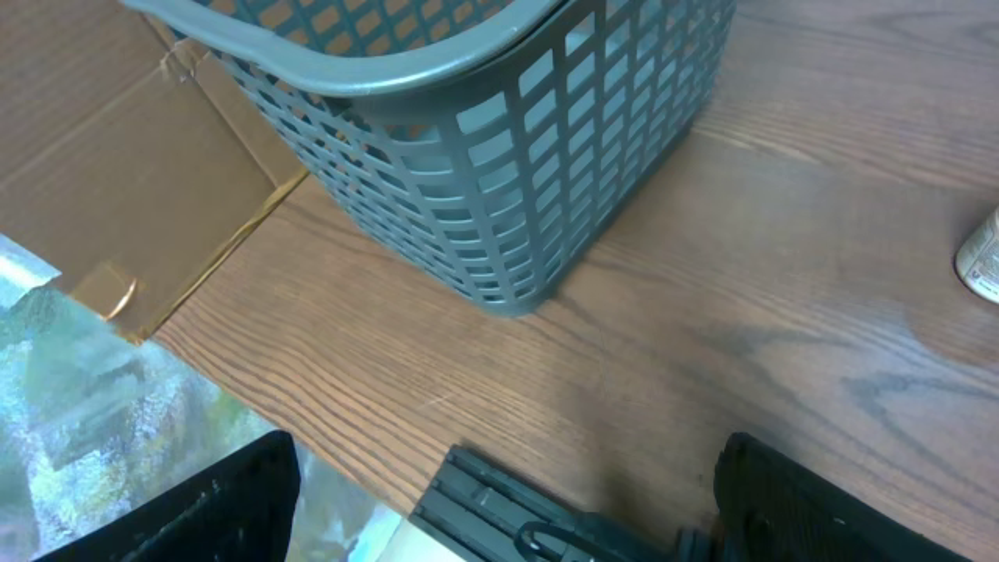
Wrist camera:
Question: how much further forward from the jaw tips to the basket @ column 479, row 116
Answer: 17.2 centimeters

